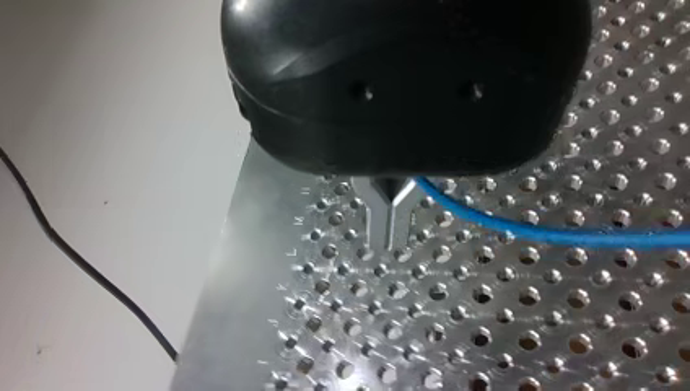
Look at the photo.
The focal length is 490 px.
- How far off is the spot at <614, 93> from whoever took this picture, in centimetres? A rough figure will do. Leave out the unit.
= 26
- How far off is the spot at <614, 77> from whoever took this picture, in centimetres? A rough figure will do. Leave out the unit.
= 27
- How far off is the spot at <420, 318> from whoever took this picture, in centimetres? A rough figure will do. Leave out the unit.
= 23
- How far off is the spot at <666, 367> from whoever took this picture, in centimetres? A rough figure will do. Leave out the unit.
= 20
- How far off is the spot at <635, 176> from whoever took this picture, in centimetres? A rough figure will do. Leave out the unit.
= 24
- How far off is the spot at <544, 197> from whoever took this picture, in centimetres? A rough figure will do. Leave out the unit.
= 25
